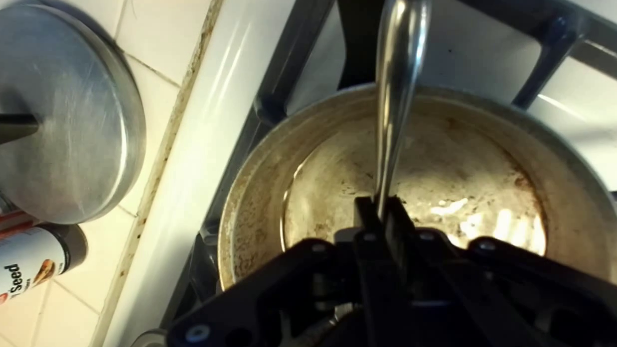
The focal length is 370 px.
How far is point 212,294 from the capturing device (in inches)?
10.67

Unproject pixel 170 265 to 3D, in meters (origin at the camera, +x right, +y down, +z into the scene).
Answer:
(-0.116, 0.077, 0.307)

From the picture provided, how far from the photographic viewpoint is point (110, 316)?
1.114ft

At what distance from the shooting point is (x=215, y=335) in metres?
0.084

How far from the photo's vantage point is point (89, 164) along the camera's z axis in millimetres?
263

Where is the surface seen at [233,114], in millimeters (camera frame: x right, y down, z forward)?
(-51, -41, 251)

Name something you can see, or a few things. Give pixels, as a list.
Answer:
- pot (258,212)

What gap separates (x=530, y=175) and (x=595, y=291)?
0.078m

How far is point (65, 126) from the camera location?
0.259m

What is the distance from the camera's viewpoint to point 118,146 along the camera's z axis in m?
0.252

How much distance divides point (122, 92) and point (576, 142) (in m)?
0.286

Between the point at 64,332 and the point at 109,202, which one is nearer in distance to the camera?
the point at 109,202

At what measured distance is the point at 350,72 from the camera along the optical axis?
226 mm

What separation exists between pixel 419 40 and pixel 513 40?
0.277 feet

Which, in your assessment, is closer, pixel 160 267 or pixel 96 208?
pixel 96 208

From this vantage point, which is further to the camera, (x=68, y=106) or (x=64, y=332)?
(x=64, y=332)

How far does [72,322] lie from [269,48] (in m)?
0.322

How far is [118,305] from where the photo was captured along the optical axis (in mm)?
334
